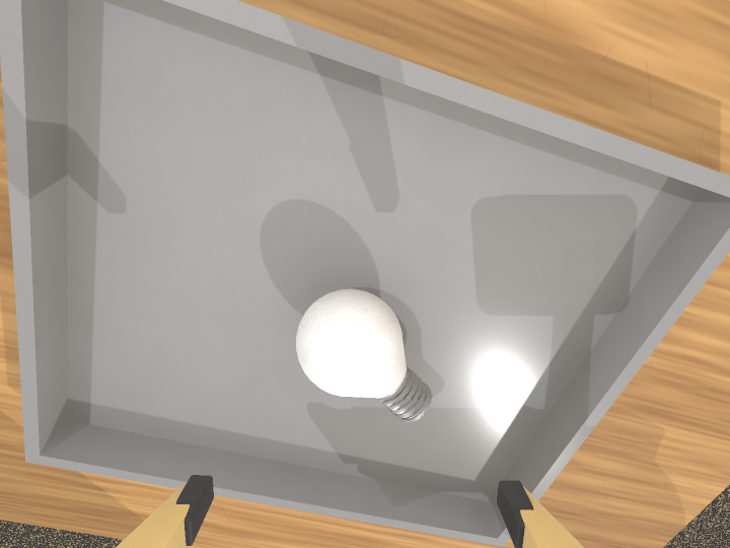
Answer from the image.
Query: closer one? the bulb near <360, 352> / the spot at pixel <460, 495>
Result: the bulb near <360, 352>
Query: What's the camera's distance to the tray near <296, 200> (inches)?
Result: 5.8 in
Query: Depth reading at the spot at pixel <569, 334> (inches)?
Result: 6.9 in
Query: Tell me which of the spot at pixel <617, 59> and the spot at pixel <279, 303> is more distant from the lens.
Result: the spot at pixel <279, 303>
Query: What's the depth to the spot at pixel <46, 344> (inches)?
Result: 6.2 in
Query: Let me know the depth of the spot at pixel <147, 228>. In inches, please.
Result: 6.0 in
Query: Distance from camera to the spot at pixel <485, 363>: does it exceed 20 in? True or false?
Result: false
